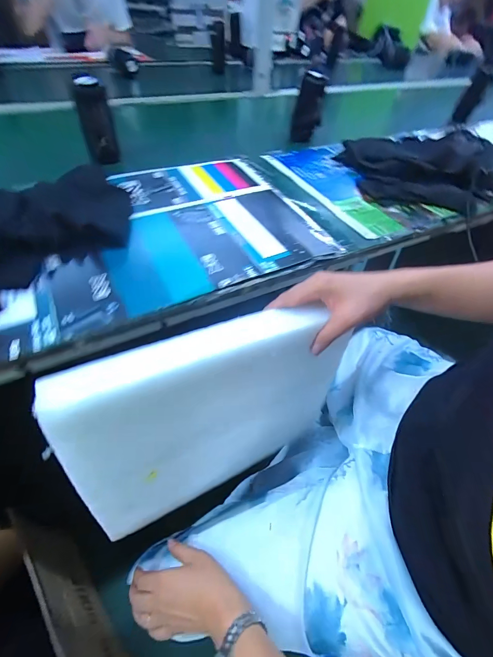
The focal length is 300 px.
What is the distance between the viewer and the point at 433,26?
1672 millimetres

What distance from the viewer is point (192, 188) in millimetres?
559

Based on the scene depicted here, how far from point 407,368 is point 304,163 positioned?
492 millimetres

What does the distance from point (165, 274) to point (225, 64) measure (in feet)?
4.264

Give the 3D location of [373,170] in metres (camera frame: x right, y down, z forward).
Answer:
(0.269, -0.335, 0.626)

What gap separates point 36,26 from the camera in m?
1.102

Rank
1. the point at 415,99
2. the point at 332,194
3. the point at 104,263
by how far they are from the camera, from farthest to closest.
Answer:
the point at 415,99 → the point at 332,194 → the point at 104,263

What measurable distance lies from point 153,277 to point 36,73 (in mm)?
1117

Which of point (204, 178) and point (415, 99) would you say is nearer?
point (204, 178)

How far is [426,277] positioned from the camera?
33.5 centimetres

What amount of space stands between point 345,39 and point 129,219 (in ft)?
5.491

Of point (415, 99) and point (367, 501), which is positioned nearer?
point (367, 501)

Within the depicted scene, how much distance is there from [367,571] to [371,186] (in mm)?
636

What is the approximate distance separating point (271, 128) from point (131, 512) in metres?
1.289

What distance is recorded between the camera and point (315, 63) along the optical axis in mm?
1517

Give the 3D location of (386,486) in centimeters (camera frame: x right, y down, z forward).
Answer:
(18.4, 20.7, 38.7)

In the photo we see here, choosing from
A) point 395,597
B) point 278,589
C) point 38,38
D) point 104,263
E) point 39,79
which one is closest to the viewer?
point 395,597

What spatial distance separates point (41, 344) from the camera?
0.324 meters

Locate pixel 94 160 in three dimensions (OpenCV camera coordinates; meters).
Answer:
(-0.304, -0.337, 0.591)

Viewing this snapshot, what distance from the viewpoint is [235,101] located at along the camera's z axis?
3.316 feet

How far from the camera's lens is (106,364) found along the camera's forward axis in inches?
10.63

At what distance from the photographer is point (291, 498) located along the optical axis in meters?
0.435

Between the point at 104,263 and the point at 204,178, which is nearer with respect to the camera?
the point at 104,263
